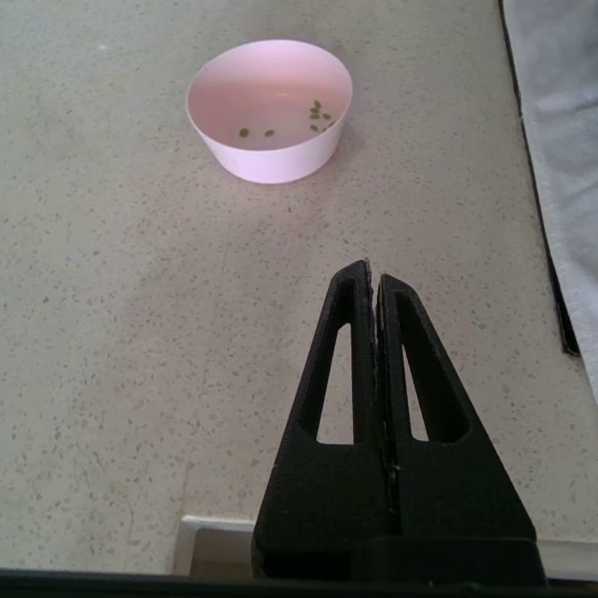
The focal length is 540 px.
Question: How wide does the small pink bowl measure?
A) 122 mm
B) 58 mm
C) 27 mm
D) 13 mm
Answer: A

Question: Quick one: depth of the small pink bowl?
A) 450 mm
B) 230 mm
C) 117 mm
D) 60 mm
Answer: A

